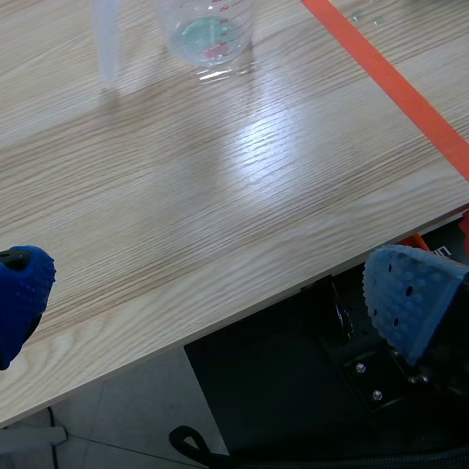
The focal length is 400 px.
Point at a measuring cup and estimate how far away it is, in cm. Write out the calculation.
Position in the image: (207, 32)
Endpoints: (164, 33), (251, 33)
Span in the image = 251 - 164 = 87 px
Physical span ≈ 6.9 cm
Depth = focal length × physical span / span in the image = 400 × 6.9 / 87 = 31.7 cm
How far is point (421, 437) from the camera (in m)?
0.383
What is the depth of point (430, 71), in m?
0.295
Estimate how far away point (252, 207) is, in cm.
27.1
